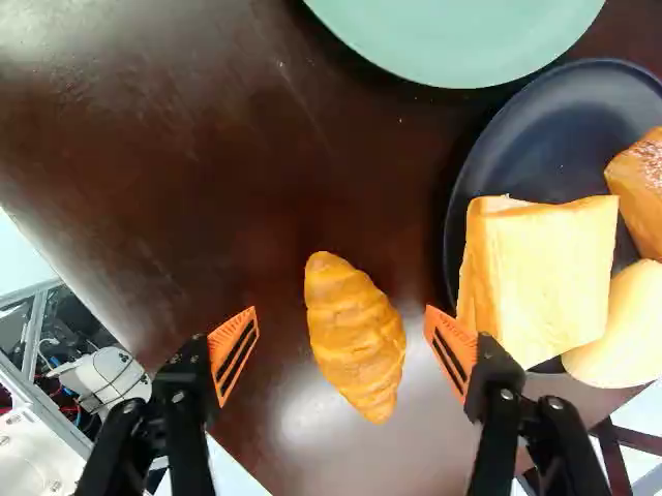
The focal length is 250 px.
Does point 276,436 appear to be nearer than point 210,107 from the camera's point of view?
No

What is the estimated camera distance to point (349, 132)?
0.565 feet

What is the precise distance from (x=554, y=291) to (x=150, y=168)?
0.28 m

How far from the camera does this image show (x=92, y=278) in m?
0.17

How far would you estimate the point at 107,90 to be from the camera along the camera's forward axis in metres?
0.15

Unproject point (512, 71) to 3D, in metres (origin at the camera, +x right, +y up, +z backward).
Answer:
(0.113, 0.124, -0.160)

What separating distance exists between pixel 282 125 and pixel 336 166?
4.5 centimetres

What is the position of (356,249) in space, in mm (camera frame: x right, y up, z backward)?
(12, 8, -191)

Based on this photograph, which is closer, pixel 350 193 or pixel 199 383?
pixel 199 383

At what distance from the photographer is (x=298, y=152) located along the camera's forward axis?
0.559 feet

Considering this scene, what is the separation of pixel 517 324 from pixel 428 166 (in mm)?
126

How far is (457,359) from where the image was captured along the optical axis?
0.442 ft

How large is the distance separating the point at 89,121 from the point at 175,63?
0.214ft

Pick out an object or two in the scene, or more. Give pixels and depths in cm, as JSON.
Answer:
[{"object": "croissant", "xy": [355, 337], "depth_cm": 15.8}, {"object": "dark plate", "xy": [495, 154], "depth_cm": 17.7}]

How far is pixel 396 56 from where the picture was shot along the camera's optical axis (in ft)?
0.50

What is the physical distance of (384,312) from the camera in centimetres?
16.7

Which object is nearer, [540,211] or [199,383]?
[199,383]

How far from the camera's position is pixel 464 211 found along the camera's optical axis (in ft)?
0.60
